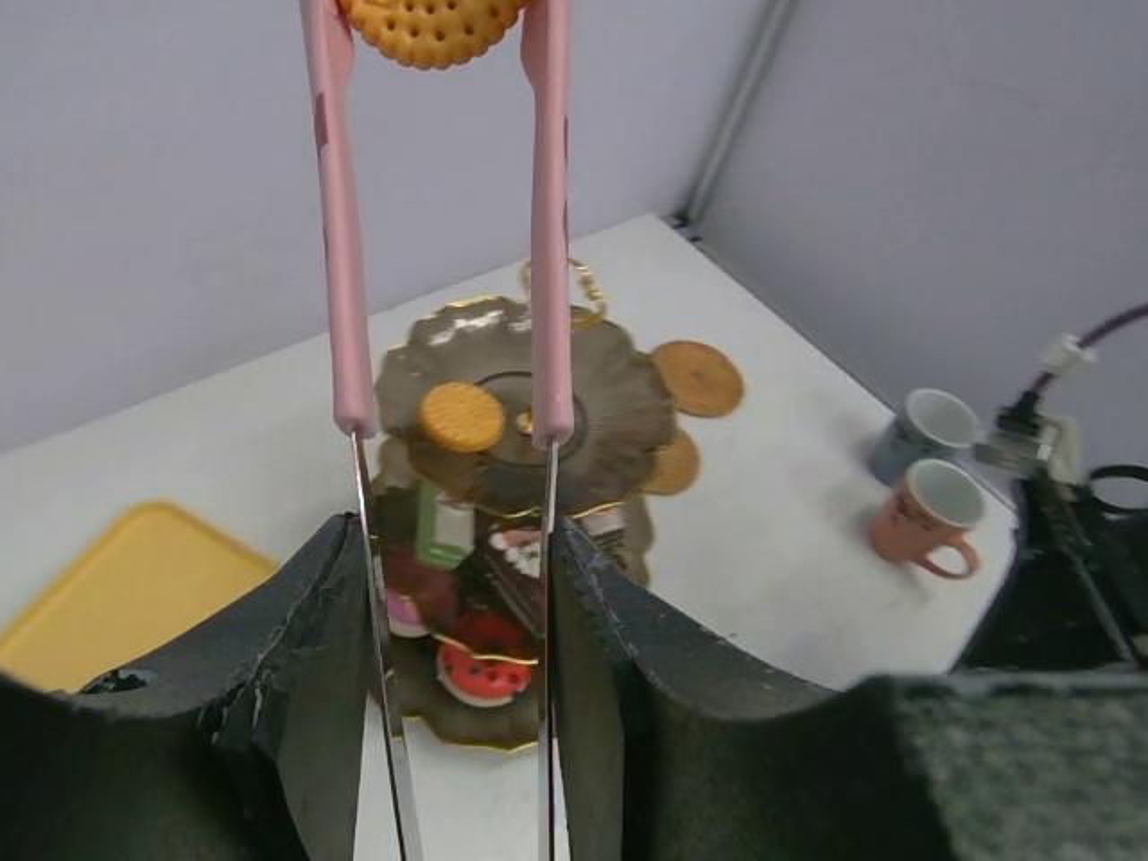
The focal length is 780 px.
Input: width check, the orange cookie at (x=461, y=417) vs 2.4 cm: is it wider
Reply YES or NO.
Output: YES
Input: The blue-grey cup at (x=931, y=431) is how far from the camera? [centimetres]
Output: The depth is 71.0 cm.
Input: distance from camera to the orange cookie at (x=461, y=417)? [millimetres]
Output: Its depth is about 444 mm.
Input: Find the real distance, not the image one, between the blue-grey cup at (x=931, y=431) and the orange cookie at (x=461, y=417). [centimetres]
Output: It comes to 50.5 cm.
